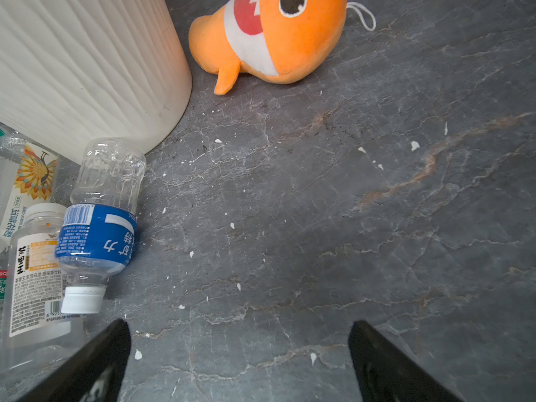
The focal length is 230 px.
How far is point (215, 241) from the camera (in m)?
0.233
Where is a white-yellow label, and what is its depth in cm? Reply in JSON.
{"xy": [32, 186], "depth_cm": 28.1}
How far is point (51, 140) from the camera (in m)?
0.247
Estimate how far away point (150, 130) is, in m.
0.277
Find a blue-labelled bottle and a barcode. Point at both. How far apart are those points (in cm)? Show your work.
Blue-labelled bottle: pixel (95, 245), depth ~ 19.8 cm
Barcode: pixel (79, 212), depth ~ 20.4 cm
Difference in the image plane ~ 3.2 cm
Depth difference = 20.4 - 19.8 = 0.6 cm
Total distance = sqrt(difference in the image plane**2 + depth difference**2) = sqrt(3.2**2 + 0.6**2) = 3.3 cm
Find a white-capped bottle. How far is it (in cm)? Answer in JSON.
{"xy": [41, 335], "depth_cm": 18.8}
